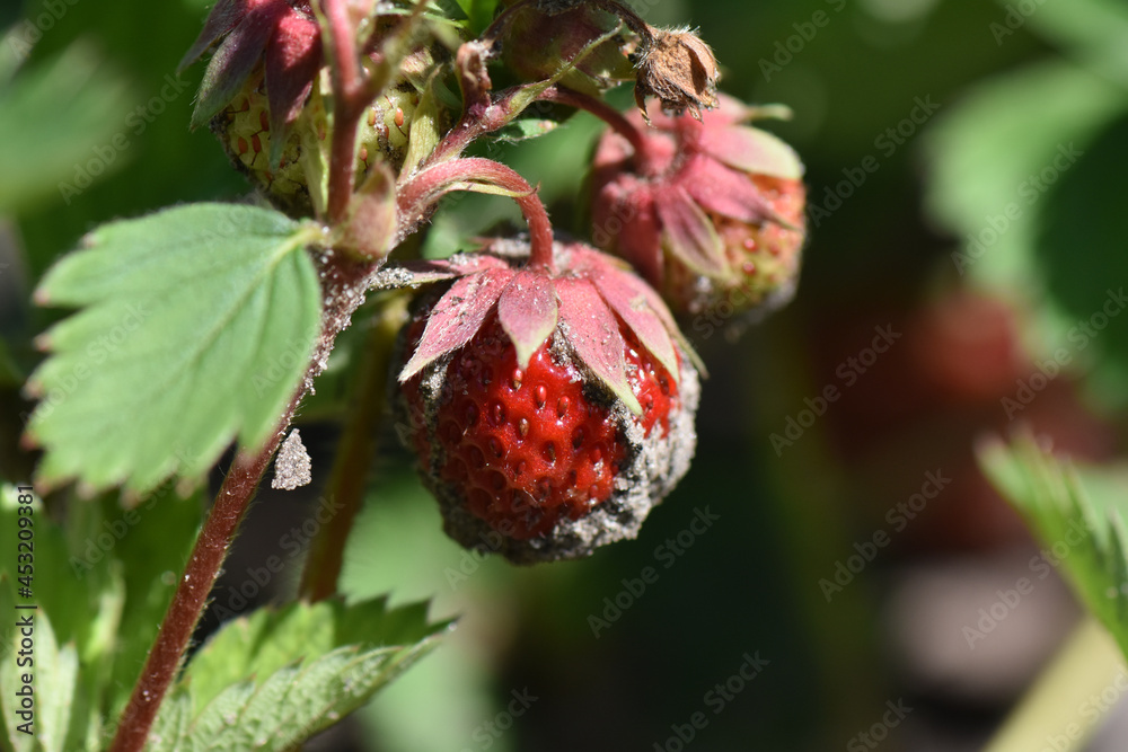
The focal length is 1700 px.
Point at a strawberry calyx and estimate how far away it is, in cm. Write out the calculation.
Pixel: (545, 310)
Endpoints: (380, 283), (687, 344)
Size in the image = sqrt((687 - 380)^2 + (344 - 283)^2) = 313 px
True size: about 2.3 cm
Depth = focal length * true size / size in the image = 1700 * 2.3 / 313 = 12.5 cm
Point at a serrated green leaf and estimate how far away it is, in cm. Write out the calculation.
Pixel: (174, 344)
Endpoints: (41, 479), (293, 222)
Size in the image = sqrt((293 - 41)^2 + (479 - 222)^2) = 360 px
True size: about 2.2 cm
Depth = focal length * true size / size in the image = 1700 * 2.2 / 360 = 10.4 cm
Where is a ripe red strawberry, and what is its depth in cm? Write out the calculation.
Pixel: (546, 404)
Endpoints: (496, 246), (578, 555)
Size in the image = sqrt((578 - 496)^2 + (555 - 246)^2) = 320 px
True size: about 2.4 cm
Depth = focal length * true size / size in the image = 1700 * 2.4 / 320 = 12.8 cm
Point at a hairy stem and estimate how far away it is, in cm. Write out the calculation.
Pixel: (353, 457)
Endpoints: (315, 599), (398, 297)
Size in the image = sqrt((398 - 315)^2 + (599 - 297)^2) = 313 px
True size: about 2.7 cm
Depth = focal length * true size / size in the image = 1700 * 2.7 / 313 = 14.7 cm
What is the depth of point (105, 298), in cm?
10.3
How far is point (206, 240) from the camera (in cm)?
10.6
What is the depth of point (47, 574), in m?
0.144
